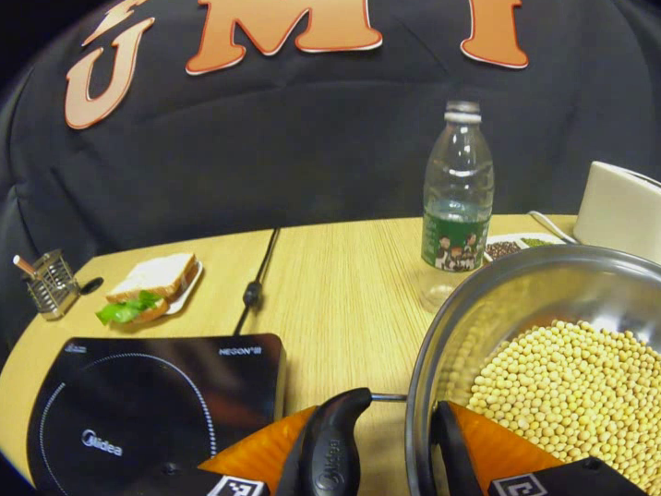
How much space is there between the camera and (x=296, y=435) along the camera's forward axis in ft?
0.32

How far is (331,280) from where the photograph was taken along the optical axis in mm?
364

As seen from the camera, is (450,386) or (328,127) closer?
(450,386)

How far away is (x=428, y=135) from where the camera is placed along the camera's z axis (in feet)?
1.62

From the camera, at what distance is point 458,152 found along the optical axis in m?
0.21

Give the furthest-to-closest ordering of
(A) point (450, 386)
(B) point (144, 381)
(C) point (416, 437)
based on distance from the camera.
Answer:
(B) point (144, 381), (A) point (450, 386), (C) point (416, 437)

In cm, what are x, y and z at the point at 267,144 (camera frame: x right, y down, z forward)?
(-12.6, -22.7, 53.2)

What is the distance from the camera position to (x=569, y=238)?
0.39m

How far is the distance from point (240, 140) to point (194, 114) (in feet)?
0.41

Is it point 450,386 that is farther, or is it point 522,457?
point 450,386

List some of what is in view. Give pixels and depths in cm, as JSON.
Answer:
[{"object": "pot", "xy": [578, 378], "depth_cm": 13.8}, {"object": "induction cooktop", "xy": [154, 405], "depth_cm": 15.4}, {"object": "sandwich", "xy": [149, 285], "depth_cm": 33.1}, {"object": "table", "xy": [338, 285], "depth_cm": 35.1}]

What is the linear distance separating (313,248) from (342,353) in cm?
23.3

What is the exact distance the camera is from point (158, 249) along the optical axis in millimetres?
556

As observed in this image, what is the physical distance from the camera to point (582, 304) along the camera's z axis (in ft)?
0.56

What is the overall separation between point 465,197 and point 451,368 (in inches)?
5.96

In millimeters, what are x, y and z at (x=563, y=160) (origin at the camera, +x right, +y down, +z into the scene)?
(480, -234, 458)

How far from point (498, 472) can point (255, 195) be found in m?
0.60

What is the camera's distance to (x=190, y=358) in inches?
7.79
